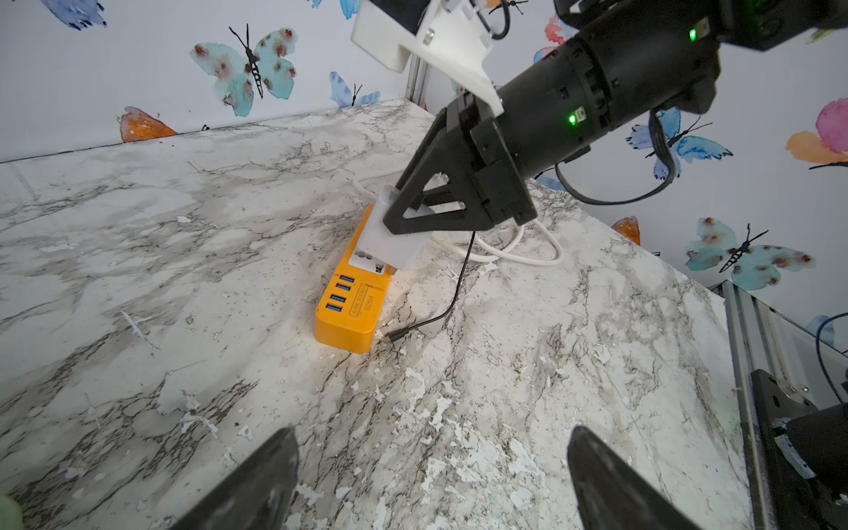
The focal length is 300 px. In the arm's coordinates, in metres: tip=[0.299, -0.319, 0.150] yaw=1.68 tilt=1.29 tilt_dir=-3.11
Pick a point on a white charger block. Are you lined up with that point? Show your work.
White charger block: pixel (393, 249)
Going straight down, the gripper lands at: (368, 519)
Error right in the picture ≈ -0.014 m (as if seen from straight overhead; perspective puts the point's pixel right of the landing spot)
Error up in the picture ≈ 0.141 m
Picture right, in the arm's axes = (cos(yaw), sin(yaw)) = (cos(1.68), sin(1.68)) = (-0.109, 0.994)
Picture up, in the arm's axes = (-sin(yaw), cos(yaw)) = (-0.994, -0.109)
Move = error right · picture right + error up · picture up = -0.014 · (-0.109, 0.994) + 0.141 · (-0.994, -0.109) = (-0.139, -0.029) m
Goal = tip + move = (0.299, -0.319) + (-0.139, -0.029) = (0.160, -0.348) m
Distance to move = √((-0.139)² + (-0.029)²) = 0.142 m
Lined up (within 0.02 m)? 0.142 ≥ 0.02, so no
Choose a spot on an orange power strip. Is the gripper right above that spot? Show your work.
Orange power strip: pixel (349, 310)
Going straight down, the gripper lands at: (368, 519)
Error right in the picture ≈ -0.038 m
Error up in the picture ≈ 0.115 m
Picture right, in the arm's axes = (cos(yaw), sin(yaw)) = (cos(1.68), sin(1.68)) = (-0.109, 0.994)
Picture up, in the arm's axes = (-sin(yaw), cos(yaw)) = (-0.994, -0.109)
Move = error right · picture right + error up · picture up = -0.038 · (-0.109, 0.994) + 0.115 · (-0.994, -0.109) = (-0.110, -0.050) m
Goal = tip + move = (0.299, -0.319) + (-0.110, -0.050) = (0.189, -0.369) m
Distance to move = √((-0.110)² + (-0.050)²) = 0.121 m
Lined up (within 0.02 m)? 0.121 ≥ 0.02, so no
